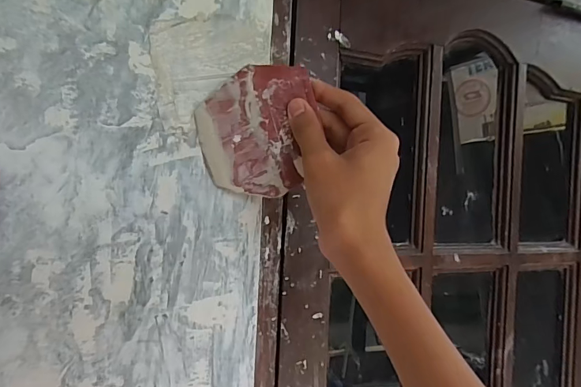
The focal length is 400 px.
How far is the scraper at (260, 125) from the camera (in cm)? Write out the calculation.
Endpoints: (265, 64), (265, 197)
True size ~ 10.5 cm
Size in pixels = 197 - 64 = 133 px
Depth = focal length * true size / size in pixels = 400 * 10.5 / 133 = 31.6 cm
